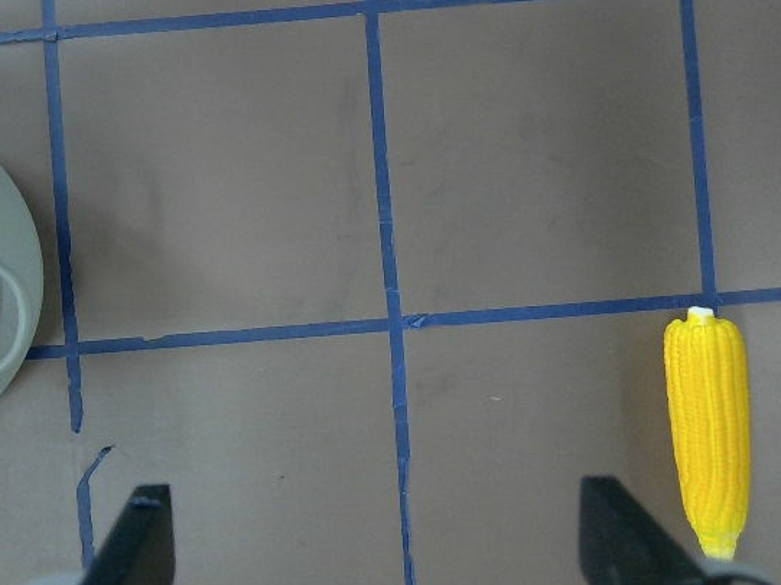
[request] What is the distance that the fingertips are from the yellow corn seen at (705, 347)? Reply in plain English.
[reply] Measured from the fingertips, the yellow corn seen at (705, 347) is 39.4 centimetres away.
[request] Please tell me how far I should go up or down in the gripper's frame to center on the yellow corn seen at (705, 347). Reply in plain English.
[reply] In the gripper's own frame, the vertical correction needed to align with the yellow corn seen at (705, 347) is 3.7 centimetres down.
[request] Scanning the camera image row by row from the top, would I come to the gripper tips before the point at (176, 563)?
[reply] Yes.
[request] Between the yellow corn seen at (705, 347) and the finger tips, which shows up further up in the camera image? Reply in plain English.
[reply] In the camera image, the yellow corn seen at (705, 347) appears further up.
